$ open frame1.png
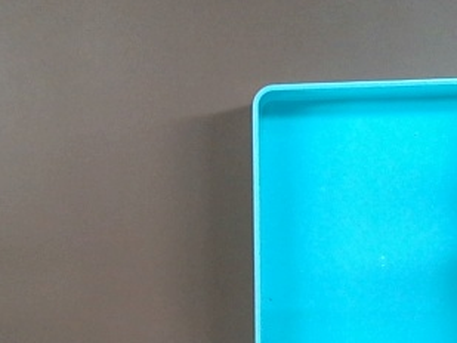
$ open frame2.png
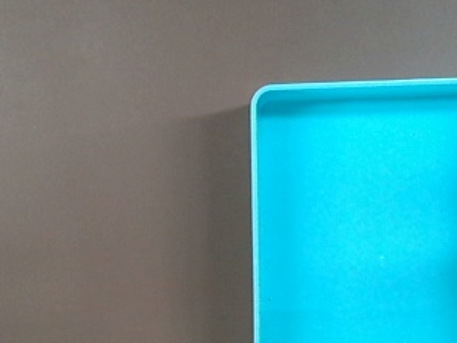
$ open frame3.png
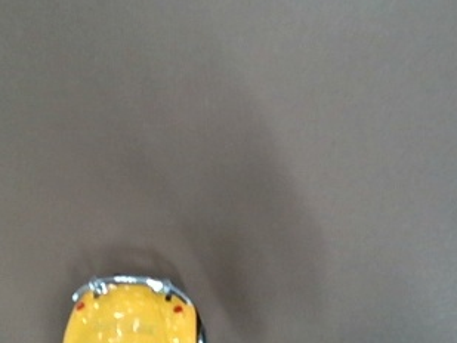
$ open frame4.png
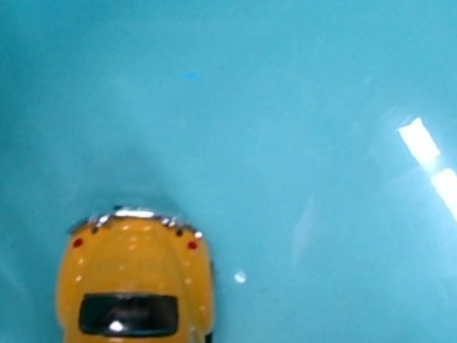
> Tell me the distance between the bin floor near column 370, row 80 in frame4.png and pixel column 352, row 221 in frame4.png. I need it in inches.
1.6 inches
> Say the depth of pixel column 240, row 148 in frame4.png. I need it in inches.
6.8 inches
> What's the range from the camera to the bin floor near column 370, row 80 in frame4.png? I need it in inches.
6.7 inches
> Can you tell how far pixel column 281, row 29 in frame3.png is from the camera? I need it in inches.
6.9 inches
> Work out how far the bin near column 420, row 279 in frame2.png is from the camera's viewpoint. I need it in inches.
21.1 inches
